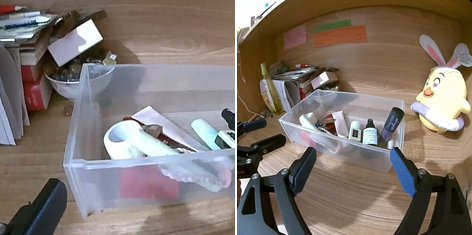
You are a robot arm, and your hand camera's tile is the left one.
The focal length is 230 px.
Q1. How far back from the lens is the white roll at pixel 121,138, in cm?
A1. 21.7 cm

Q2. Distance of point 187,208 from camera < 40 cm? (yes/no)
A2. yes

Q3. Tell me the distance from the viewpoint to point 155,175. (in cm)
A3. 17.4 cm

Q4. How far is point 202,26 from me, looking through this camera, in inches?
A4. 14.7 in

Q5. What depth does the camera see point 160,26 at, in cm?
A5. 37.2 cm

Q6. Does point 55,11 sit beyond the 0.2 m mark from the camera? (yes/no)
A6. yes

